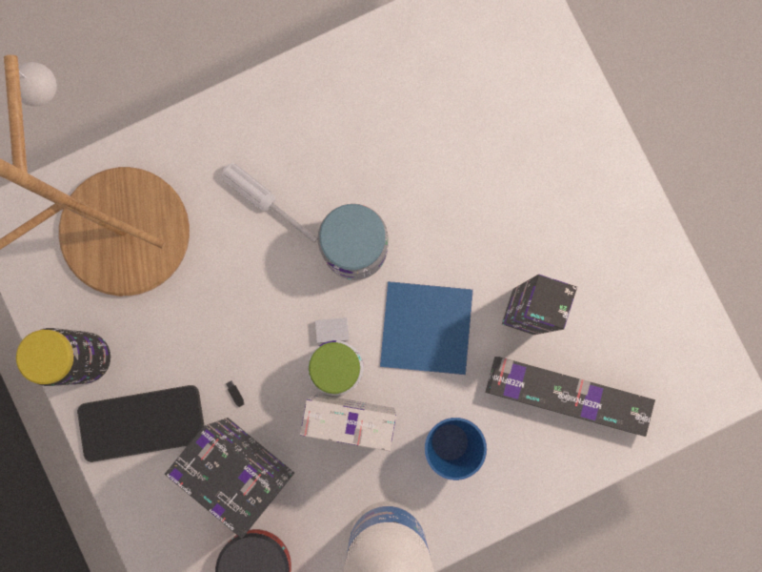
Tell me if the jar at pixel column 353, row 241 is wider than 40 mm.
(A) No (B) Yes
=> B
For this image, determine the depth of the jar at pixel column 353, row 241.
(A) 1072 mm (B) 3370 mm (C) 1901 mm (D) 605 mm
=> A
